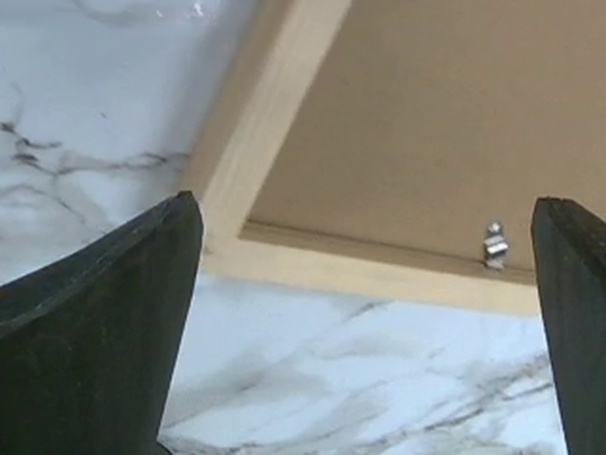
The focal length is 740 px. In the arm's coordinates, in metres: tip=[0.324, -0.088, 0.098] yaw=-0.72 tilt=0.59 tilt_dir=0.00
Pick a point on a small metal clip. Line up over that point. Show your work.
Small metal clip: at (497, 246)
Where the gripper would land: (274, 94)
Error right in the picture ≈ 0.084 m
Error up in the picture ≈ -0.088 m
Picture right, in the arm's axes = (cos(yaw), sin(yaw)) = (cos(-0.72), sin(-0.72)) = (0.752, -0.659)
Picture up, in the arm's axes = (-sin(yaw), cos(yaw)) = (0.659, 0.752)
Move = error right * picture right + error up * picture up = 0.084 * (0.752, -0.659) + (-0.088) * (0.659, 0.752) = (0.005, -0.122) m
Target = tip + move = (0.324, -0.088) + (0.005, -0.122) = (0.329, -0.210) m
Distance to move = sqrt(0.005^2 + (-0.122)^2) = 0.122 m
Lined up before moving (within 0.02 m)? 0.122 >= 0.02, so no
